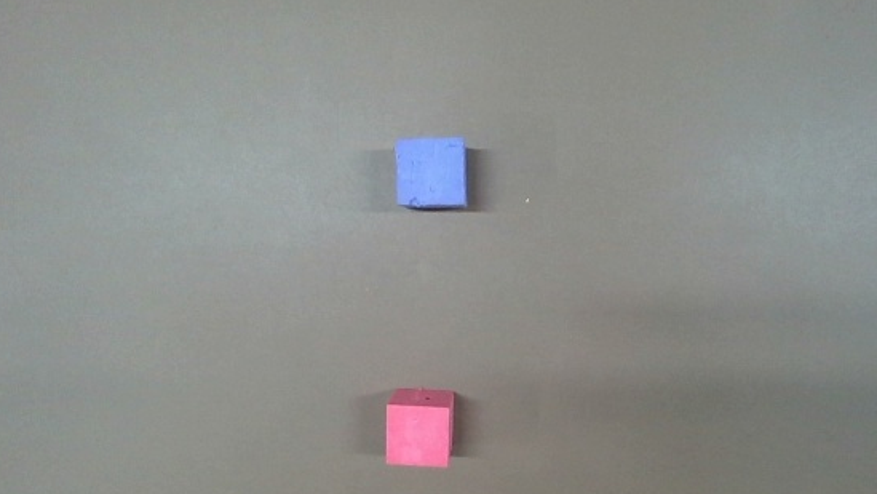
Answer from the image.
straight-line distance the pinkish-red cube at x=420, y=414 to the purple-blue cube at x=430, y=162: 233 mm.
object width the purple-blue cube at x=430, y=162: 63 mm.
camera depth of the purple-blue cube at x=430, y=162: 554 mm.
